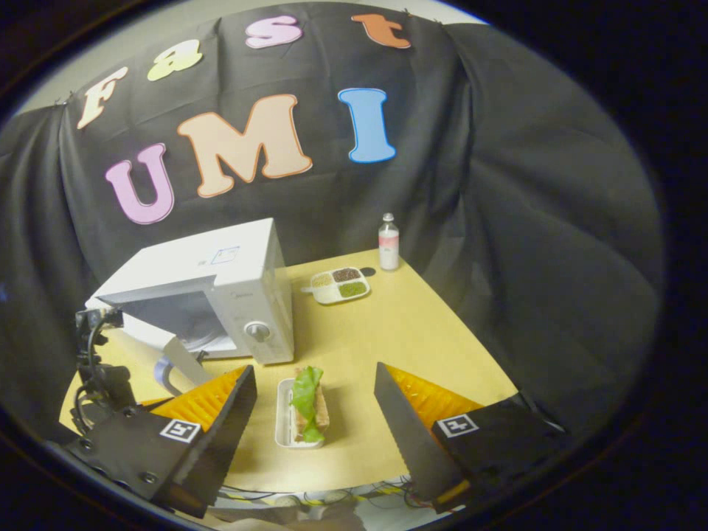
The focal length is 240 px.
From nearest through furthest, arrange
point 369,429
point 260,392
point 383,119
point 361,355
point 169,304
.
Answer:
point 369,429
point 260,392
point 361,355
point 169,304
point 383,119

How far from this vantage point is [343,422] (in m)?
0.313

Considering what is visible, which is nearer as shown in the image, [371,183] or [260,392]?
[260,392]

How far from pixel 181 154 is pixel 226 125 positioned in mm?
176

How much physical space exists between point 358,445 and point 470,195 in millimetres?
922

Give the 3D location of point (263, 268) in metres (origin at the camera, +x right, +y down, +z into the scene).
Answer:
(-0.138, 0.004, 0.345)

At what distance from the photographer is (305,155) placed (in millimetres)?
627

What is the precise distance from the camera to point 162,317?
19.27 inches

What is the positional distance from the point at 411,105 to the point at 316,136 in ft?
1.188

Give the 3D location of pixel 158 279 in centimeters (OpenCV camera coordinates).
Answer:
(-35.0, 2.8, 32.1)

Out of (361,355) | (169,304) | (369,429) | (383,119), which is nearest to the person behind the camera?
(369,429)

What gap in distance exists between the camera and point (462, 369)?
1.260ft

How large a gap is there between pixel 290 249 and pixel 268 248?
354mm

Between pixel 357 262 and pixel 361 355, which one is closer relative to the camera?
pixel 361 355

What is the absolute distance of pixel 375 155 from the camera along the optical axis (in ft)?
2.230

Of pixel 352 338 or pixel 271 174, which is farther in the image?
pixel 271 174

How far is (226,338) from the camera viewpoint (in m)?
0.448

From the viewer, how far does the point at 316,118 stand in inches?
22.40

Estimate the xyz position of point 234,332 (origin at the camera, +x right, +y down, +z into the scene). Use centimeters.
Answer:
(-22.9, 15.1, 40.1)

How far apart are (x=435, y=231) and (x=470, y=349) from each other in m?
0.577

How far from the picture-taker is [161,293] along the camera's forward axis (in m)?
0.314

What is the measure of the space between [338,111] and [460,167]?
1.593 ft

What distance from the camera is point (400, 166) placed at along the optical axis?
28.23 inches
